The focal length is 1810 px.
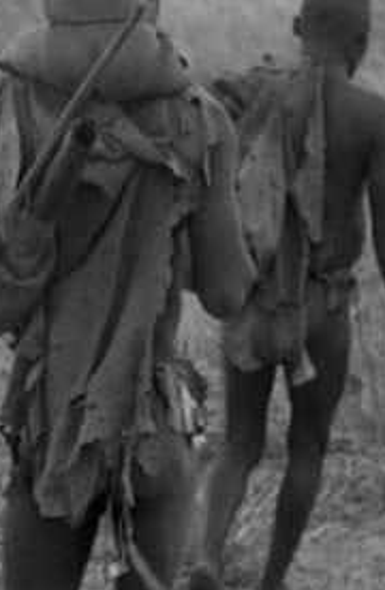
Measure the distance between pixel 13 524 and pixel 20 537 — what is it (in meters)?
0.02

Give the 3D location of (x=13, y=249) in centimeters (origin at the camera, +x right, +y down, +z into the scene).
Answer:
(-24, -6, 246)

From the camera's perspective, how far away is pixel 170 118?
250cm

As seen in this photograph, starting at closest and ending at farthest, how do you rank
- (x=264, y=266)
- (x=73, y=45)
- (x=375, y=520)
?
(x=73, y=45) < (x=264, y=266) < (x=375, y=520)

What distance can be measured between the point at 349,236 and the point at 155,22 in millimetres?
1245

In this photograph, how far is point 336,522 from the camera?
15.5 feet

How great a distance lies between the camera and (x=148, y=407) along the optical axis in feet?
8.30

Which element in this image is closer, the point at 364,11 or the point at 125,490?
the point at 125,490

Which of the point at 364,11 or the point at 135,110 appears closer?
the point at 135,110

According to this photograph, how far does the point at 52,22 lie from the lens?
249 cm

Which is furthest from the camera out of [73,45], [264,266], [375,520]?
[375,520]

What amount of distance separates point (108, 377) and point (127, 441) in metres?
0.10

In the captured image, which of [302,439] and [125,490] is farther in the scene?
[302,439]

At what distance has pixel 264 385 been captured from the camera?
3.93m

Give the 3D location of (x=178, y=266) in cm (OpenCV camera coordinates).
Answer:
(-2, -4, 259)

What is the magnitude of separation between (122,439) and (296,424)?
149 centimetres

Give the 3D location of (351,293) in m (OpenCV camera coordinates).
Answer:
(0.34, 0.00, 3.86)

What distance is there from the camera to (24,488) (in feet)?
8.51

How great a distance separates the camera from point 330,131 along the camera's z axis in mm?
3596

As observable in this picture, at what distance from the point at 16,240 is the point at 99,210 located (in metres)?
0.13

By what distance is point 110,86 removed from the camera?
2442 millimetres

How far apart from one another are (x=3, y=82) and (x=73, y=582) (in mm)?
728

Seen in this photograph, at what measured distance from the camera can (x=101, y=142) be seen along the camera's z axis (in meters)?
2.46
